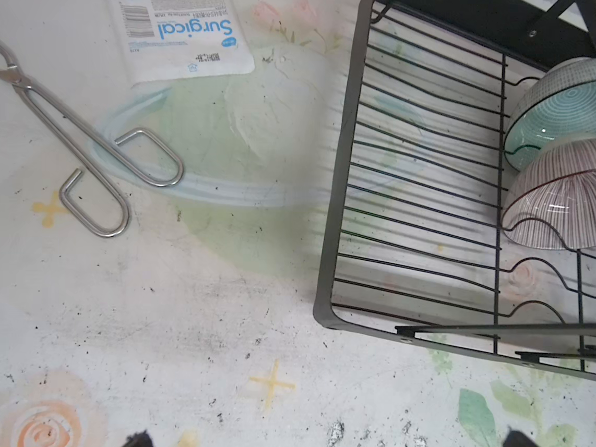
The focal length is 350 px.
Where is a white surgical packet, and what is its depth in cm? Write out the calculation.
Pixel: (177, 28)
Opposite edges: (112, 19), (232, 8)
Span in the image = √((232 − 112)² + (19 − 8)²) = 121 px
Real span ≈ 9.1 cm
Depth = focal length × real span / span in the image = 350 × 9.1 / 121 = 26.3 cm
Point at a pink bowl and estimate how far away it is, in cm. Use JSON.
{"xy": [588, 191], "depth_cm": 30.7}
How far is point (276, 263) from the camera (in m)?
0.270
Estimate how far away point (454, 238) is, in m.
0.318
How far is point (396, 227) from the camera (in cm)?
30.4
